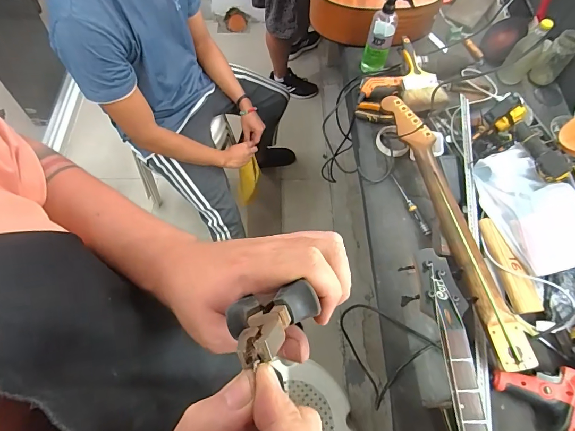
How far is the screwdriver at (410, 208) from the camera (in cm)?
82.7
